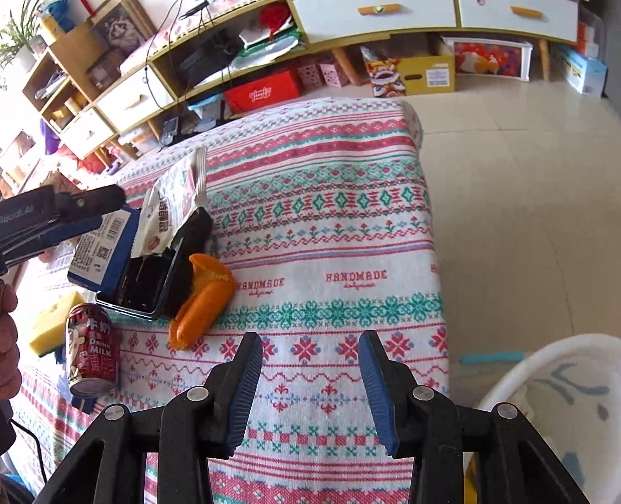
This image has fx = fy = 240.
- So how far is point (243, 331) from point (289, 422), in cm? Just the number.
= 7.4
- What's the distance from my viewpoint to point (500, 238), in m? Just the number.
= 0.460
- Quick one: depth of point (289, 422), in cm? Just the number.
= 15.0
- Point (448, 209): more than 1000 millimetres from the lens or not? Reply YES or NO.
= NO.
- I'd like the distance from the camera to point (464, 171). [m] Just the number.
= 0.559
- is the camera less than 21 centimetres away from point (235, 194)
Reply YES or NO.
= NO.
